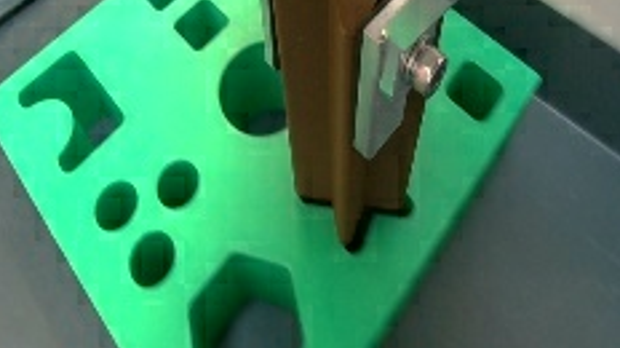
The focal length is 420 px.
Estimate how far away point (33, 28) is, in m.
0.332
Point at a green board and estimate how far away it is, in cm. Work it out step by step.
Position in the image: (159, 167)
Edge pixels: (28, 61), (399, 305)
Span in the image = sqrt((399 - 28)^2 + (305 - 61)^2) = 444 px
Actual span: about 23.9 cm
Distance from the camera = focal length * actual span / span in the image = 420 * 23.9 / 444 = 22.6 cm
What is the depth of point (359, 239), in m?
0.201
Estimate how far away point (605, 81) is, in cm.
25.7
